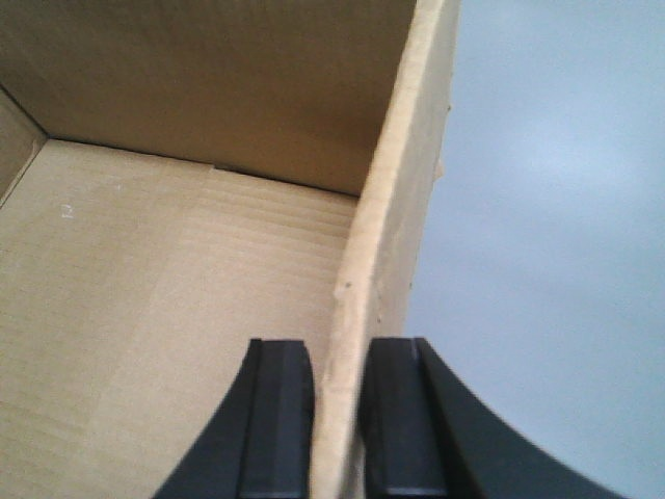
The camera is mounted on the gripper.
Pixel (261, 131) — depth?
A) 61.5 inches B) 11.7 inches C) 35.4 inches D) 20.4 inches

B

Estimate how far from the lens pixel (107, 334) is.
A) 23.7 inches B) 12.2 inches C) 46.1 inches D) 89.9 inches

B

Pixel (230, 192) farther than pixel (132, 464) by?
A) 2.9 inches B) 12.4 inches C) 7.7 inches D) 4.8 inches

A

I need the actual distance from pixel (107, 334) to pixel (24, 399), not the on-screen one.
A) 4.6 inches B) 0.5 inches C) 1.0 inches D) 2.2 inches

D

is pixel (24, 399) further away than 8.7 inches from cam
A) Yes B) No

A

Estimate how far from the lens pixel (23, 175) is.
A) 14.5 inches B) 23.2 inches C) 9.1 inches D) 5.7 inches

A

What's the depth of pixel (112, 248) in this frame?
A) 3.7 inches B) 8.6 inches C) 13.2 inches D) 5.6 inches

C

